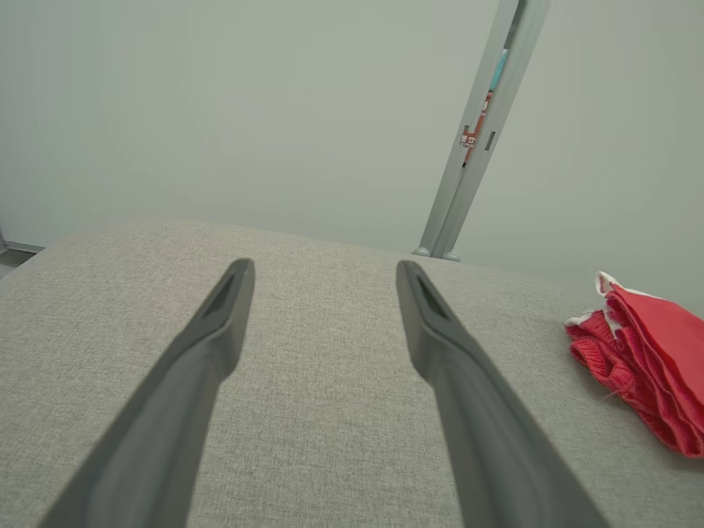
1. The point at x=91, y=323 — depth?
25.9 centimeters
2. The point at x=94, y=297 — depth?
28.4 centimeters
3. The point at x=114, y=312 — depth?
27.2 centimeters
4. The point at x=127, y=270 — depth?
32.3 centimeters
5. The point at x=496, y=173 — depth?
71.9 centimeters
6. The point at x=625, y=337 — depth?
30.0 centimeters
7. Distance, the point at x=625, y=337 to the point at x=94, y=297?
43.6 centimeters
